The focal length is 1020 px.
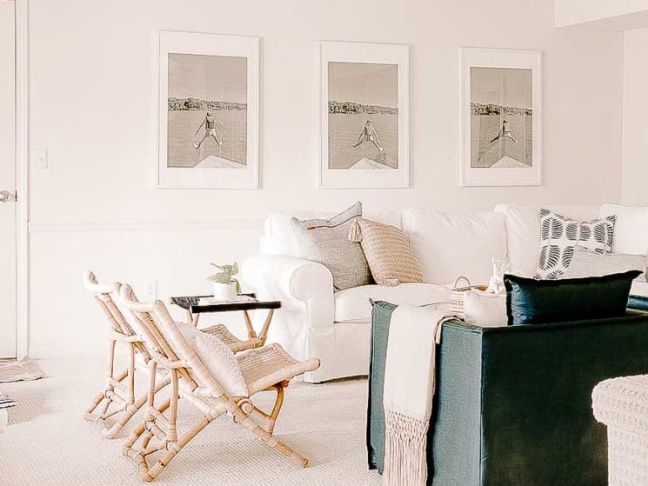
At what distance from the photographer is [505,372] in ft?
10.8

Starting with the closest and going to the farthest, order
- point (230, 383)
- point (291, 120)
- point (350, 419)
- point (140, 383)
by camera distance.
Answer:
point (230, 383), point (350, 419), point (140, 383), point (291, 120)

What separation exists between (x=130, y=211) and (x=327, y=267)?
1545 millimetres

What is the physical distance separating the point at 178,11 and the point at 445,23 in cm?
201

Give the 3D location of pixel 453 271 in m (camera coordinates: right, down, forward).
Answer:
(0.86, 0.19, 6.72)

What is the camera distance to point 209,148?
7.00m

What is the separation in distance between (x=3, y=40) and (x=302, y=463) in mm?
3772

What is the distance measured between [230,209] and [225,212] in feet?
0.14

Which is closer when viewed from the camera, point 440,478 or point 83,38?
point 440,478

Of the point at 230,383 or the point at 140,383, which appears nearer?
the point at 230,383

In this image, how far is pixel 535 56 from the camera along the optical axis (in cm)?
790

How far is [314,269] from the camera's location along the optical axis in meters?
5.83

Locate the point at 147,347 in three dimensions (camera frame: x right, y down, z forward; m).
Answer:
(-0.73, 0.43, 4.25)

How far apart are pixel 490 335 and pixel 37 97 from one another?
4.28 meters

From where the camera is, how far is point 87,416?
16.6 feet

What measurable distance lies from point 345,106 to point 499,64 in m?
1.31

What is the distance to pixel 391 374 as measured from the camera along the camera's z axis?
3728mm

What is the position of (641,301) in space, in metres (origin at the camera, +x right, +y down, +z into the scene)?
(1.22, 0.22, 3.86)

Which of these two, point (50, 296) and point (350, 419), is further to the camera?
point (50, 296)

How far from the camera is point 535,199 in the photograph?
315 inches

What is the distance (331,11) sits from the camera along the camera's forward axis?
7313 millimetres

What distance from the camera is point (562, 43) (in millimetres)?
8019

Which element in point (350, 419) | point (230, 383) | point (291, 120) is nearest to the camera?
point (230, 383)
